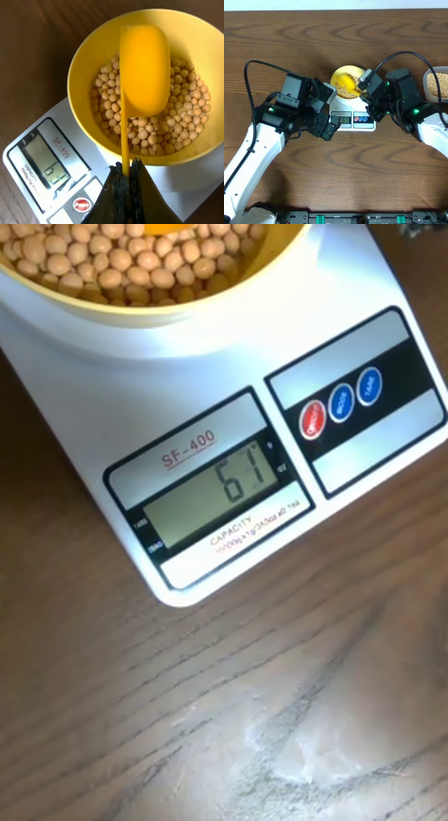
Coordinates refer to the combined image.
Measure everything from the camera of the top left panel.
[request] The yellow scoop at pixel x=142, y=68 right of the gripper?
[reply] yep
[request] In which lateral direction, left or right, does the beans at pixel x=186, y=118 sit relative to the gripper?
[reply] right
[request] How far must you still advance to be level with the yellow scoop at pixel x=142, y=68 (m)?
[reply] approximately 0.047 metres
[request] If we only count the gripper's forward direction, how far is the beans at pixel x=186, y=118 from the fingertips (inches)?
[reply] approximately 2.7 inches
